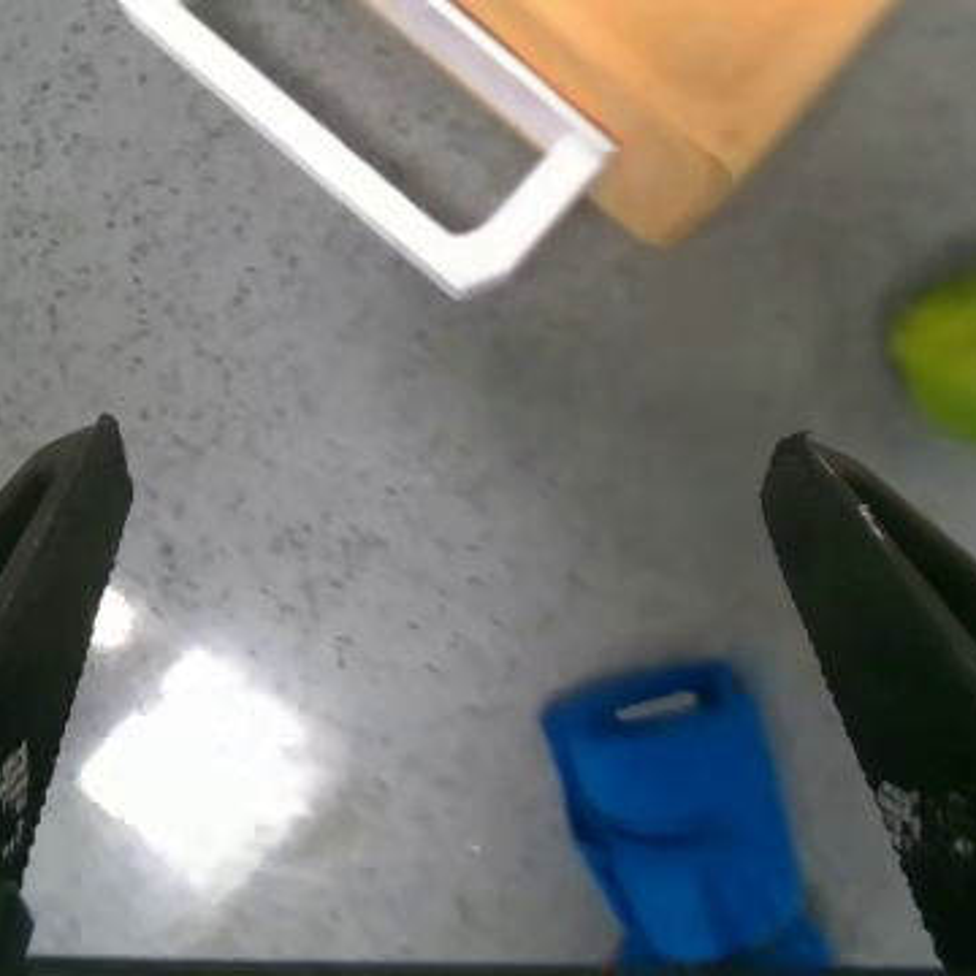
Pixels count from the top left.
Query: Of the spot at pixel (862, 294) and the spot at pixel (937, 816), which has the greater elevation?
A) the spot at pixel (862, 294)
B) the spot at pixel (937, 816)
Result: B
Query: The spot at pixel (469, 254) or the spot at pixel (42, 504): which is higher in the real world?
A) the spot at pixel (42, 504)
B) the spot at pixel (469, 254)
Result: A
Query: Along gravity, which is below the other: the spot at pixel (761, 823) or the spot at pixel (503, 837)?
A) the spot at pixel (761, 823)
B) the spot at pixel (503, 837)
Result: B
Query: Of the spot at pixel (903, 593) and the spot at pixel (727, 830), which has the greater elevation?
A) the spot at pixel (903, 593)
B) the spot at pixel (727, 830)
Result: A
